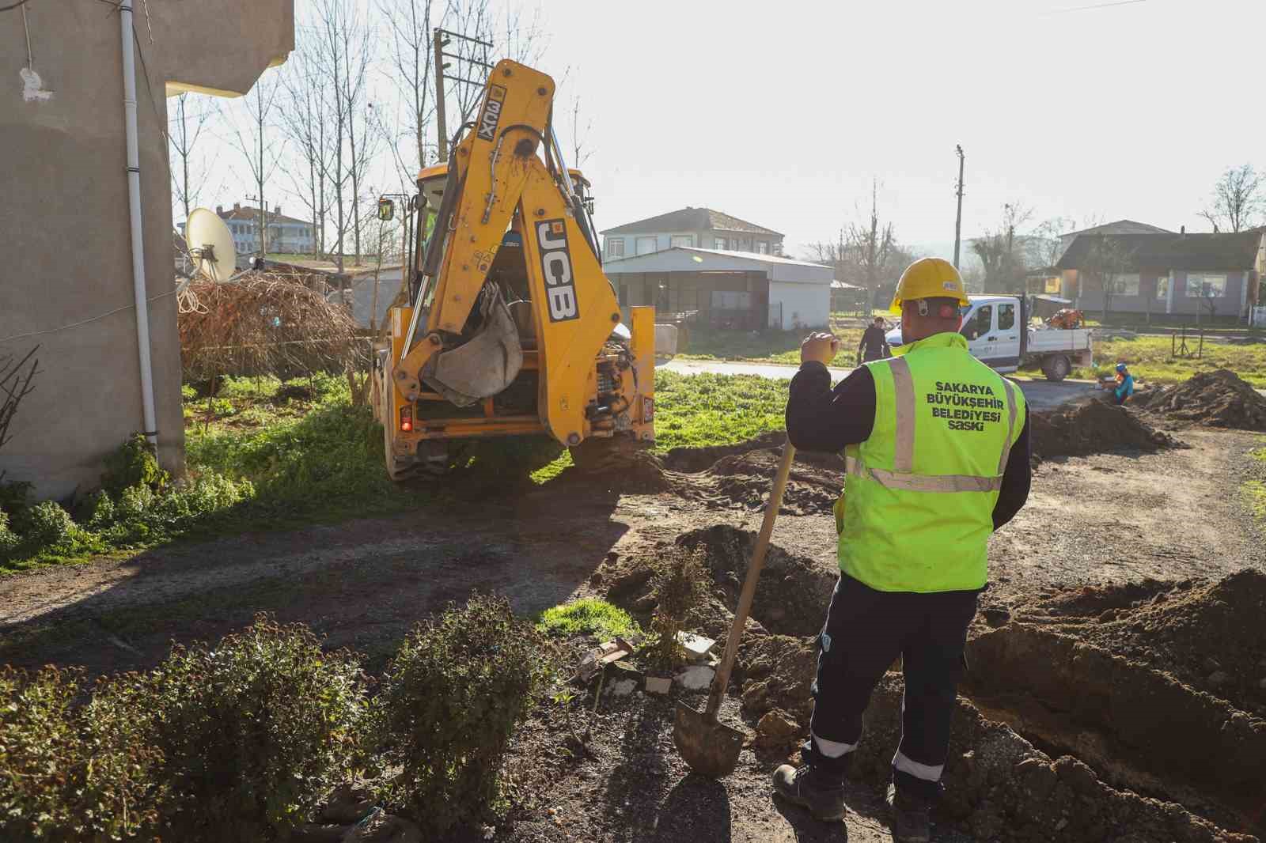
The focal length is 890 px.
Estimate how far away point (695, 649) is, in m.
4.891
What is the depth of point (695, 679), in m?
4.684
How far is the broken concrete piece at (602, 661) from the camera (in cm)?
481.6
